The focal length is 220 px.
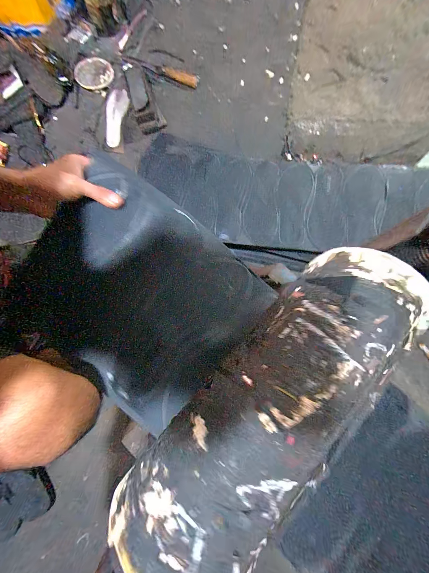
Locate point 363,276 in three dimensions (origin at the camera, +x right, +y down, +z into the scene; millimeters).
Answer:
(138, -7, 211)

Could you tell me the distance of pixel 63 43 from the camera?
0.805m

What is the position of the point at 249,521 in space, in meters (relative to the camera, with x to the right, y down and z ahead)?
(0.024, 0.169, 0.144)

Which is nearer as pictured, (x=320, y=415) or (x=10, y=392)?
(x=320, y=415)

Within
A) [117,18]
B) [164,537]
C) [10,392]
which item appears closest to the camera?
[164,537]

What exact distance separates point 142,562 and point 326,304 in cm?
24.3

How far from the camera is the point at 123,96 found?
0.778 metres

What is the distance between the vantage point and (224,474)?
0.501 ft

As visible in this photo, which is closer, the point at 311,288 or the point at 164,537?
the point at 164,537

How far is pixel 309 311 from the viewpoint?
0.680ft

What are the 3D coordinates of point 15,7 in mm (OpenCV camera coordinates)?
(-693, -958, 783)

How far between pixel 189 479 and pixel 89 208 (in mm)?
333

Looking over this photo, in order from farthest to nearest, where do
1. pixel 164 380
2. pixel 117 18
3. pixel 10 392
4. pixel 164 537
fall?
pixel 117 18, pixel 164 380, pixel 10 392, pixel 164 537

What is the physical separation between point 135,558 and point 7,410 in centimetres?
16.6

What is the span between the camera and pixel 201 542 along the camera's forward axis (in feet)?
0.454

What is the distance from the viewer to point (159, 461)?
0.178m

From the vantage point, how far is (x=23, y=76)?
769mm

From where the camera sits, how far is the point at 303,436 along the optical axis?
0.163m

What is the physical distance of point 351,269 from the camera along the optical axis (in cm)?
21.9

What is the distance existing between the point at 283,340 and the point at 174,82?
964 millimetres

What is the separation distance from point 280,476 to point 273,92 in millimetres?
1097

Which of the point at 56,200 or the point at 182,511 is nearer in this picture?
the point at 182,511

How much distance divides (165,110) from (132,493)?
1.109 meters
